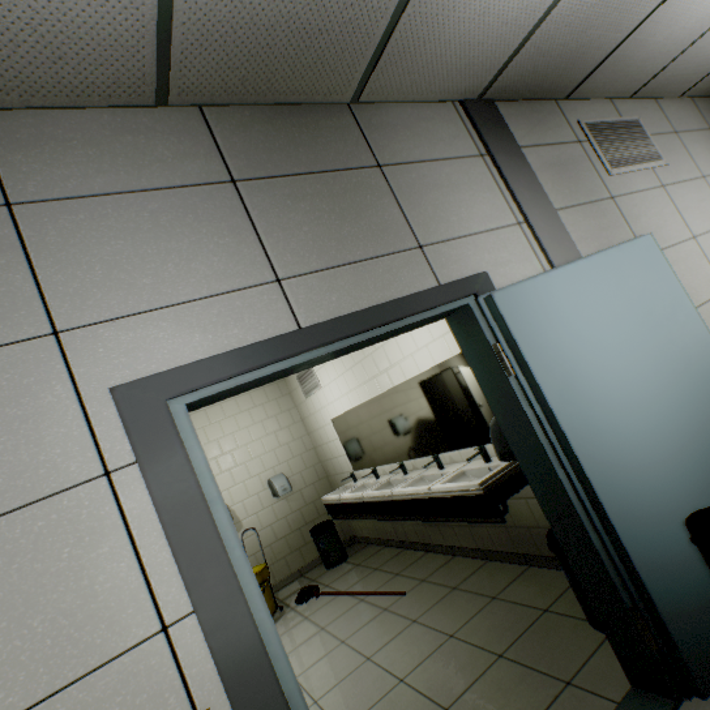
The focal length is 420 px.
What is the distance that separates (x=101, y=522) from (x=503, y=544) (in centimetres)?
361

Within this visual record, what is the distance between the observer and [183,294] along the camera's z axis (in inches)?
60.5

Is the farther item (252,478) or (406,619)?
(252,478)

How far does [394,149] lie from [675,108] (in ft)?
12.2

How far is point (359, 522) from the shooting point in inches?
245

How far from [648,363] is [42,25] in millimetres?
3011

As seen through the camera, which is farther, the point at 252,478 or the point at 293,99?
the point at 252,478

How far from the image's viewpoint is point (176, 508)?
4.17 feet

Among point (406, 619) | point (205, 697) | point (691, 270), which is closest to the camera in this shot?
point (205, 697)

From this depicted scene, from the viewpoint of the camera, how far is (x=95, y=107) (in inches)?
64.2

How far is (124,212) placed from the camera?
1543 millimetres

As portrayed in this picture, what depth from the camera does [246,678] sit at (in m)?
1.20

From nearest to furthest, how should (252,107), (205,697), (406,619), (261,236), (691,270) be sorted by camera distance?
1. (205,697)
2. (261,236)
3. (252,107)
4. (691,270)
5. (406,619)

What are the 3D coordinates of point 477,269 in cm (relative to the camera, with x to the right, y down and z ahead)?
(65, -45, 229)

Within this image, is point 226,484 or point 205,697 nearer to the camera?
point 205,697

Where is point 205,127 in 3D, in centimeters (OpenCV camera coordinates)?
(-66, -100, 183)

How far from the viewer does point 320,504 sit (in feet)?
21.4

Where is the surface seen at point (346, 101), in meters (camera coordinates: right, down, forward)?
(-0.05, -1.33, 2.24)

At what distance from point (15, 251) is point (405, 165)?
1841 millimetres

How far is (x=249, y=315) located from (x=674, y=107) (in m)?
4.93

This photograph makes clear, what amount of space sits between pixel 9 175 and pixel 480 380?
219 cm

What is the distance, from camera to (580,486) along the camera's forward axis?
6.70ft

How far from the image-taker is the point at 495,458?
138 inches
